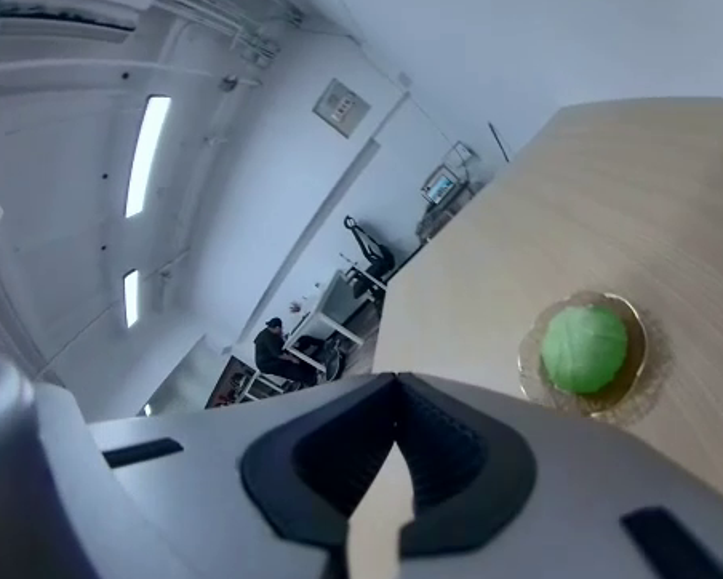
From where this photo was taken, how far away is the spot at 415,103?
216.3 centimeters.

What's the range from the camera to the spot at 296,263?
368.9 centimeters.

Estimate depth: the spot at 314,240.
342.3 centimeters.

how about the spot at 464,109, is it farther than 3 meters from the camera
No.

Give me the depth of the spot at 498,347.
35.8 centimeters.

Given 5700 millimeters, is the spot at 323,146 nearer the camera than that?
Yes.

